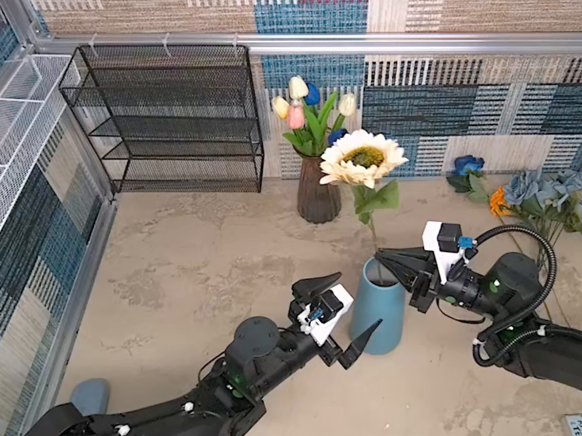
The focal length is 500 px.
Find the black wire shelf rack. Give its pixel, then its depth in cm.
(164, 117), 112.9 cm
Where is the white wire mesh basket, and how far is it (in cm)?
(27, 107), 89.3 cm
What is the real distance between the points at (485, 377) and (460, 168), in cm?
52.6
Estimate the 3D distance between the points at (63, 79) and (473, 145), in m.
0.901
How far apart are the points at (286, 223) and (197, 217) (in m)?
0.212
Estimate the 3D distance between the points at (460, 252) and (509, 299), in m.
0.090
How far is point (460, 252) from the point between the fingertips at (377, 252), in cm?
13.7
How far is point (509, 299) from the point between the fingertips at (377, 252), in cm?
20.4
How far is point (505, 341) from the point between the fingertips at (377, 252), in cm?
22.0
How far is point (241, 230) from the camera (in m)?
1.146
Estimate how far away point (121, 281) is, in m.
1.053
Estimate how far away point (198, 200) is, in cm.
120.7
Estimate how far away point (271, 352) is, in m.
0.614
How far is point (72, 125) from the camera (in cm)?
107.9
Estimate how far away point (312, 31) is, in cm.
97.6
